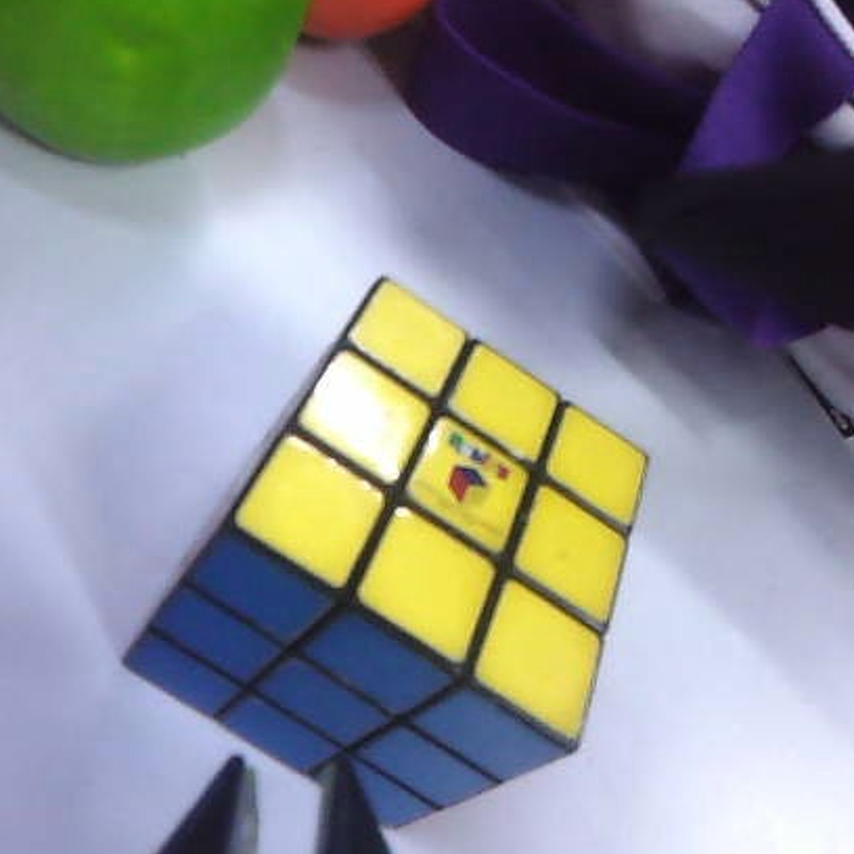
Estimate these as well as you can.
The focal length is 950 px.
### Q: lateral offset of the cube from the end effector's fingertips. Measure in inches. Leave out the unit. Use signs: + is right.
+0.4

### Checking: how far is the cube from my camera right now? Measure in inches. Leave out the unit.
4.8

